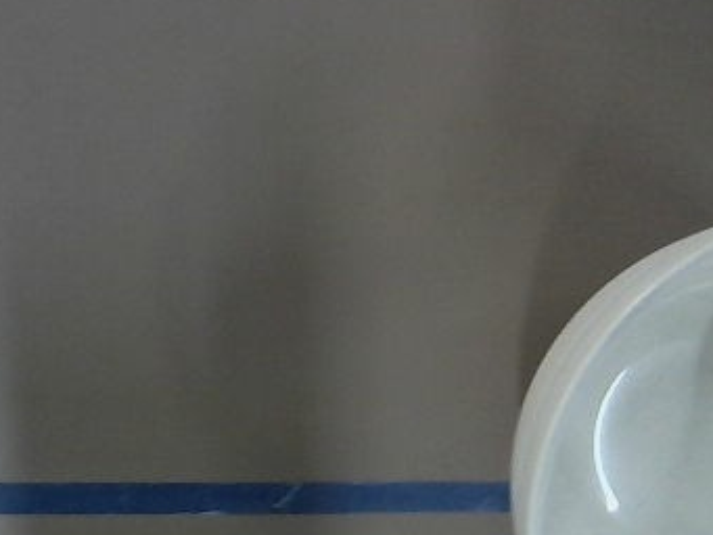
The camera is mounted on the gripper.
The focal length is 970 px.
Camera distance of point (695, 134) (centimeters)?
around 30.1 centimetres
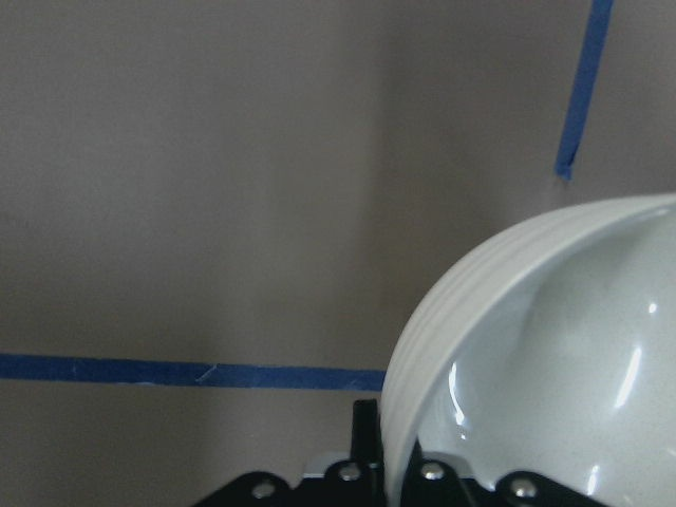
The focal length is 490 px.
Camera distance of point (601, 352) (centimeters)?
around 20.4 centimetres
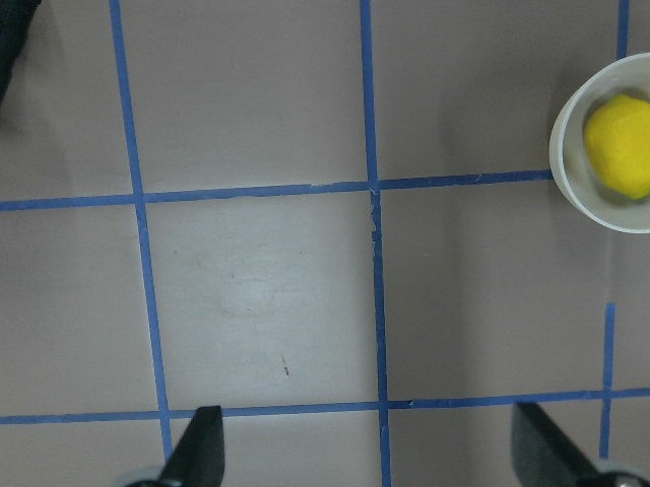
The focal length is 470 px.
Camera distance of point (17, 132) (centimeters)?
around 47.3 centimetres
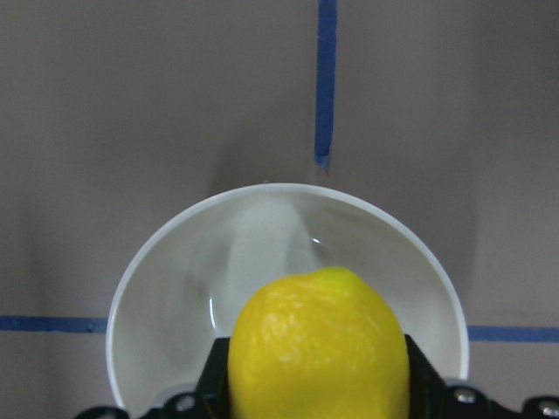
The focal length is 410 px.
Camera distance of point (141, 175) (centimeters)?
around 23.1 centimetres
